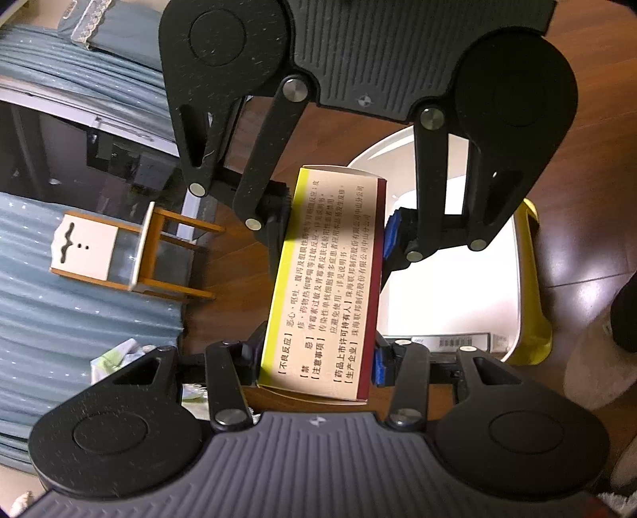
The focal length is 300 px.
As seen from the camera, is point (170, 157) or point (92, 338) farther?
point (170, 157)

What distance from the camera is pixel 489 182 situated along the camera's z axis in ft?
0.282

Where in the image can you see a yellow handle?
(535,279)

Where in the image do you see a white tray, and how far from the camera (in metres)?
(477, 299), 0.330 metres

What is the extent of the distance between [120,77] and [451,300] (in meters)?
2.323

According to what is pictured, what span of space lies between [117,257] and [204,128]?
68.15 inches

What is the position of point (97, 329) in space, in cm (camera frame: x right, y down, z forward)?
(-121.9, 38.4, 125.6)

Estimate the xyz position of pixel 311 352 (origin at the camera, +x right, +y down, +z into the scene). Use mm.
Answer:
(-4, 37, 113)

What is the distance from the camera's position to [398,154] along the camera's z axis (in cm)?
39.2

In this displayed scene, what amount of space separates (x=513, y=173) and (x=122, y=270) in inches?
70.53

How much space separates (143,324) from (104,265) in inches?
15.32

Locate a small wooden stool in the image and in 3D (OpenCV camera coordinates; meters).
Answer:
(153, 251), at (-0.764, -0.034, 1.200)

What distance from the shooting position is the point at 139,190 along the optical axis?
1816 millimetres

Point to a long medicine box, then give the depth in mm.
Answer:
(327, 287), 121 mm

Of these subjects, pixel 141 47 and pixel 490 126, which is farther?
pixel 141 47

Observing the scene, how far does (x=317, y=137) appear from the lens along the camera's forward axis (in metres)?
1.034

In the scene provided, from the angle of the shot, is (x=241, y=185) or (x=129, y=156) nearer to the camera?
(x=241, y=185)

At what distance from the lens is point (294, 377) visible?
0.361ft

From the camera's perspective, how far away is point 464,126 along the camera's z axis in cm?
7.2

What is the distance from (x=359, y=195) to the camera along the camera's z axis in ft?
0.439

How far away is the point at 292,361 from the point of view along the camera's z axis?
0.368ft
